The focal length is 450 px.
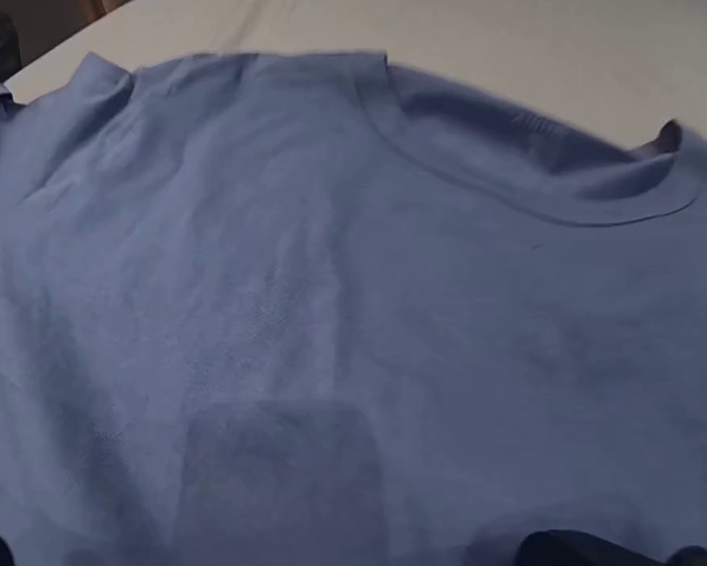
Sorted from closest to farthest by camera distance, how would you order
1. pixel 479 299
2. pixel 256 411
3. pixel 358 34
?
1. pixel 256 411
2. pixel 479 299
3. pixel 358 34

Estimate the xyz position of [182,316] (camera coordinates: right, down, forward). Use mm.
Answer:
(-61, 12, 155)

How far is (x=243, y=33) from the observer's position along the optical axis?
32.4 cm

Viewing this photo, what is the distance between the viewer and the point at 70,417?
120 mm

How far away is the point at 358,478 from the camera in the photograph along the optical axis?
4.68 inches

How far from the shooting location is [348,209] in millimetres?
183

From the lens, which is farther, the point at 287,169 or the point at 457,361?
the point at 287,169

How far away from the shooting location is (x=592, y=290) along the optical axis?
0.515 ft

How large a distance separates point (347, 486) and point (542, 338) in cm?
8.0

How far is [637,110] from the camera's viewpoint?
24.3cm

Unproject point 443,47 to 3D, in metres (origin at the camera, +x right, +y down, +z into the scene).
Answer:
(0.068, -0.163, 0.290)

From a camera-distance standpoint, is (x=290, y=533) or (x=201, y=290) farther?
(x=201, y=290)

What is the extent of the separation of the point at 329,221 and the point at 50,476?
13.6 centimetres

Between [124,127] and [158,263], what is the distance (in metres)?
0.116

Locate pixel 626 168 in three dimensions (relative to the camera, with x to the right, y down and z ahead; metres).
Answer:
(0.136, -0.057, 0.197)

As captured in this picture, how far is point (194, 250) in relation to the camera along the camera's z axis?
6.69 inches

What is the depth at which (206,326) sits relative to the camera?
0.152 meters

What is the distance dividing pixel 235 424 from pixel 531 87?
0.826 ft

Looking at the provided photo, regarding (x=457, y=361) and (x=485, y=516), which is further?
(x=457, y=361)

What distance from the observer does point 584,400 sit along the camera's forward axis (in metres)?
0.132

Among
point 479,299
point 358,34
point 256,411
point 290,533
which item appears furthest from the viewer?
point 358,34

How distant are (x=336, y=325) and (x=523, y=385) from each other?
0.064m

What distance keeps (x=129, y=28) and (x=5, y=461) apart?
0.439m
